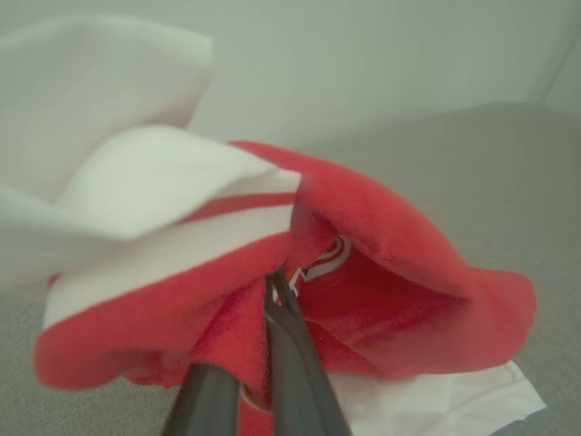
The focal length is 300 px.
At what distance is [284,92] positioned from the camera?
1.601 feet

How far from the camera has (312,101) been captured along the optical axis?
51.5 cm

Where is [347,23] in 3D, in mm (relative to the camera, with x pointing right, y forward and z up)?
(83, 473, 288)

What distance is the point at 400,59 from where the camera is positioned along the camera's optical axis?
54.2cm

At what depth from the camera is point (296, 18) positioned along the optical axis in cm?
44.1

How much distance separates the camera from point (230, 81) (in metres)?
0.445

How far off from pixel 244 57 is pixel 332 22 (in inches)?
5.57

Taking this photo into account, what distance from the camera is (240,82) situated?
452mm

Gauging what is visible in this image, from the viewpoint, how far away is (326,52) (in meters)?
0.484

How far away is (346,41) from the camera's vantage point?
1.597 ft

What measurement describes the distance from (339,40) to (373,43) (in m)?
0.061

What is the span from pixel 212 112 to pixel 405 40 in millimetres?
338

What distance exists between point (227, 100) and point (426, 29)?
353 millimetres

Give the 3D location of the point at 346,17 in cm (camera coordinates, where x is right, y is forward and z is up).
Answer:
(8.0, 46.8, 29.3)

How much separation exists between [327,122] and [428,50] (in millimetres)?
212

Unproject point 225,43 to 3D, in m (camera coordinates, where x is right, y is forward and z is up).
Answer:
(-0.090, 0.416, 0.239)

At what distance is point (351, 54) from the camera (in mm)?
500

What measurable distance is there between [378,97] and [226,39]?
287 mm
